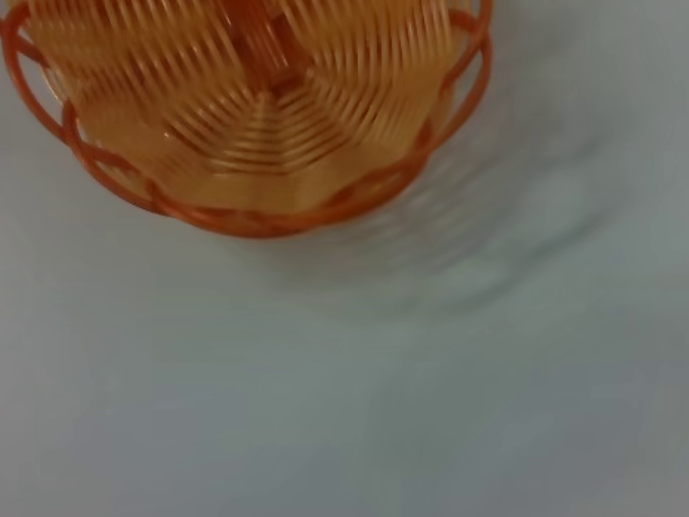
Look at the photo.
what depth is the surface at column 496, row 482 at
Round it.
22 centimetres

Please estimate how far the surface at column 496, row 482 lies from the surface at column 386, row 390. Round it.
4 centimetres

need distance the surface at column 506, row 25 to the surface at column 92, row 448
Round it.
16 centimetres

